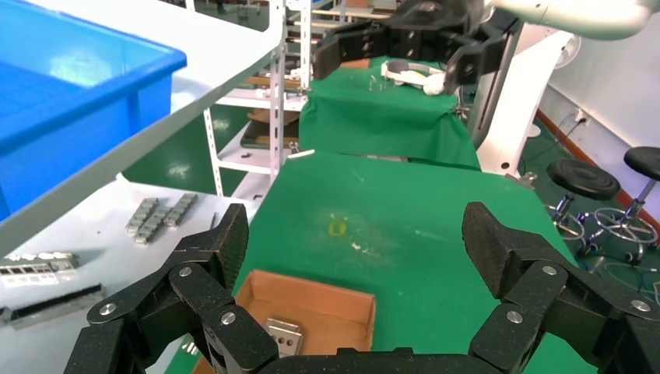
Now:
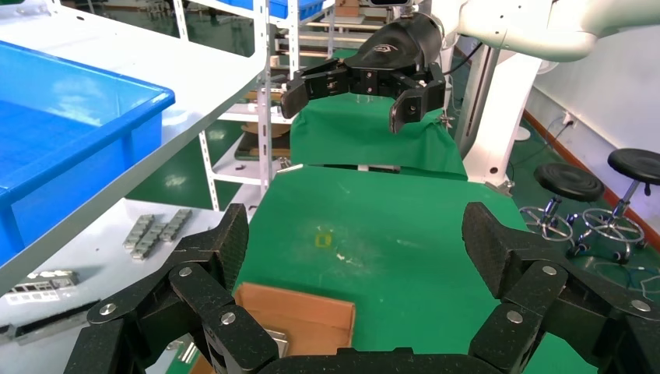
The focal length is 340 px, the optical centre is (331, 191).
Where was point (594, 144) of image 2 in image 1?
[607, 142]
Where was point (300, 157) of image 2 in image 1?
[309, 144]
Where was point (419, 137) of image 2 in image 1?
[432, 128]
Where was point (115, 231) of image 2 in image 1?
[118, 214]
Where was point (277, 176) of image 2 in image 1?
[288, 161]
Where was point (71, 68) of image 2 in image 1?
[73, 25]
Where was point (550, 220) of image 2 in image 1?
[561, 218]
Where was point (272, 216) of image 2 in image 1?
[282, 203]
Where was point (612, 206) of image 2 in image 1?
[625, 206]
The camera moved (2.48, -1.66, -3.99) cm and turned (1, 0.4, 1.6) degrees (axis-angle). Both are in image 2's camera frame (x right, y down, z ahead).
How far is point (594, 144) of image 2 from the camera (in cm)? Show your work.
Same point in image 1: (607, 142)
Lens distortion: small
Corrected for the turn = (607, 142) rotated by (-1, -0.4, -1.6) degrees = (601, 141)
Disparity in x = 601 - 594 = 7 px, too small to triangulate
Depth: about 269.9 cm
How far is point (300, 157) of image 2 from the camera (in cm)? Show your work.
Same point in image 1: (309, 144)
Lens distortion: small
Corrected for the turn = (309, 144) rotated by (-1, -0.4, -1.6) degrees = (305, 151)
Disparity in y = 151 - 157 = -6 px, too small to triangulate
Depth: about 145.7 cm
